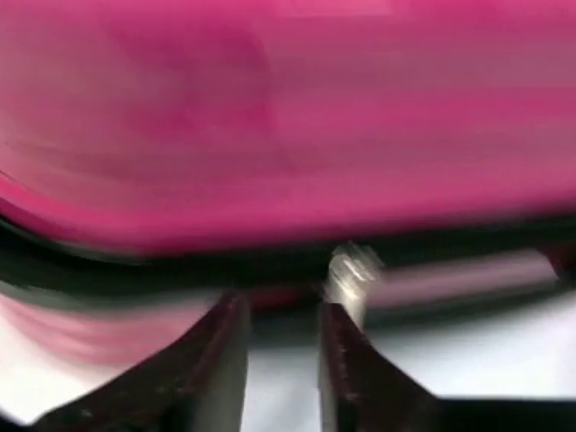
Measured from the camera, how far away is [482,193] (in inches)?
7.93

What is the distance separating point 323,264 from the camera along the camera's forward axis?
0.196m

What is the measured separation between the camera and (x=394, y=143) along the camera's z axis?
0.167m

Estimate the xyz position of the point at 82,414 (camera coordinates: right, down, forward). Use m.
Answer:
(-0.026, 0.025, 0.075)

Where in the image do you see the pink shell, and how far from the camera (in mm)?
(320, 76), 138 mm

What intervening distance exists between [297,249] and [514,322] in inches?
7.80

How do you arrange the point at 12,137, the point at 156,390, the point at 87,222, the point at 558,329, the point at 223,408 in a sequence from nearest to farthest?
the point at 156,390 < the point at 223,408 < the point at 12,137 < the point at 87,222 < the point at 558,329

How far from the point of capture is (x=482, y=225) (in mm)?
215

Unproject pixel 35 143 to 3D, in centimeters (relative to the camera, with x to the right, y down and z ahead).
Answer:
(-6.0, -1.7, 14.4)

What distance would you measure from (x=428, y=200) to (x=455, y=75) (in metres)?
0.056

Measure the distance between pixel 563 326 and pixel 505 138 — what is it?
0.211 meters

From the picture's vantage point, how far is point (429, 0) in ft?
0.428

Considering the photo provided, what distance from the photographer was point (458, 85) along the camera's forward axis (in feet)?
0.501

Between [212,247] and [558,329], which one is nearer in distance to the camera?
[212,247]

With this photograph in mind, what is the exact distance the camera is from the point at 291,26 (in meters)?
0.126

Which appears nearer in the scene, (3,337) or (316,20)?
(316,20)

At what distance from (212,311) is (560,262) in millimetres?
185

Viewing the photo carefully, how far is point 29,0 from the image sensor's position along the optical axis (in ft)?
0.374
